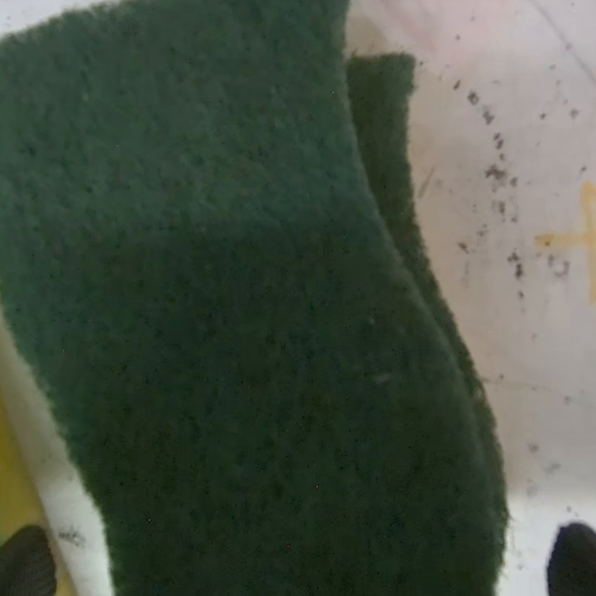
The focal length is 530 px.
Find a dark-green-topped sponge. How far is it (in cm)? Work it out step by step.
Location: (240, 353)
Endpoints: (52, 401), (418, 289)
Size in the image = √((418 - 52)² + (401 - 289)²) = 383 px
Actual size ≈ 6.4 cm
Depth = focal length · actual size / size in the image = 530 · 6.4 / 383 = 8.9 cm
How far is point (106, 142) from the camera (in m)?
0.088
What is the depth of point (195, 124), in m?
0.087
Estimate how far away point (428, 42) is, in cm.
13.2
